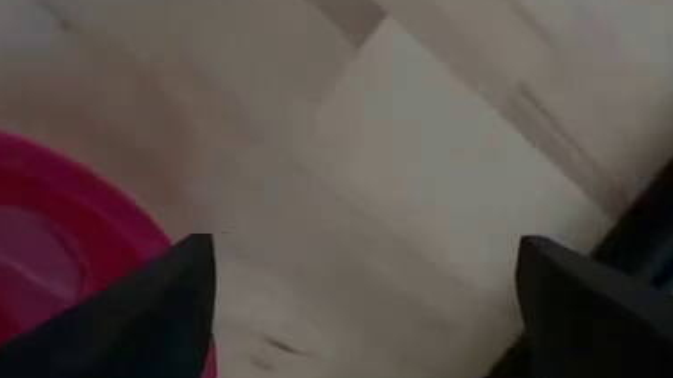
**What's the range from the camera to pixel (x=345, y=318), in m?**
0.198

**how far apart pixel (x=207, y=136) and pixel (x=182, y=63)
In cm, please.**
2.2

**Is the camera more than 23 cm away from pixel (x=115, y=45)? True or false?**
false

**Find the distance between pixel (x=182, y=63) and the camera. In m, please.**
0.158

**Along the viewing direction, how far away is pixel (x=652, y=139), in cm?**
20.8

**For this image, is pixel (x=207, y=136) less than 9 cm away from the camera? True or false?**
false

